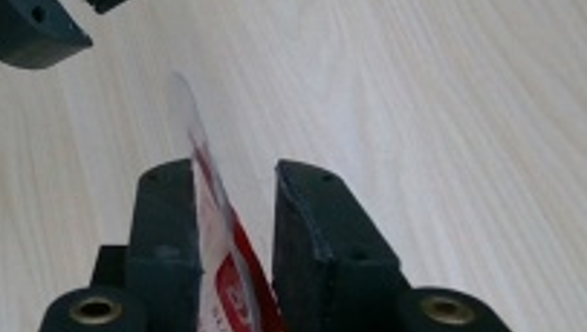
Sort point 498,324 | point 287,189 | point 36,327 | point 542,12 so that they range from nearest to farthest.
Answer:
point 498,324 → point 287,189 → point 36,327 → point 542,12

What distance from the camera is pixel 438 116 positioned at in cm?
34.1

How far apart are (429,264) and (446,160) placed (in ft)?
0.18

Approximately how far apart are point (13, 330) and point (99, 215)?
63mm

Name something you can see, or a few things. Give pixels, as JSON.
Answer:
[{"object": "packet", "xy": [215, 246]}]

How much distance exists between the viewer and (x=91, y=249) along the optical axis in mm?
271

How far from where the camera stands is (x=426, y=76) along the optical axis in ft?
1.15

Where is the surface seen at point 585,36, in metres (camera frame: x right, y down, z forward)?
(0.160, -0.072, 0.385)

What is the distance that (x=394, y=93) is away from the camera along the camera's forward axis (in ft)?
1.12

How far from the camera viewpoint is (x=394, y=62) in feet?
1.14

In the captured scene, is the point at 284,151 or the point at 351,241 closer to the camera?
the point at 351,241

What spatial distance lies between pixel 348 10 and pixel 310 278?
292mm

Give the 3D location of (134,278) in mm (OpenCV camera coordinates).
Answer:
(-19, 14, 73)

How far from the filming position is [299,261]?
0.09 meters

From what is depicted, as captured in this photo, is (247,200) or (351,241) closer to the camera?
(351,241)

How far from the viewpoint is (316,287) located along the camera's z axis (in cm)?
8.0

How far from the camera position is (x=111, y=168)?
28.8 cm
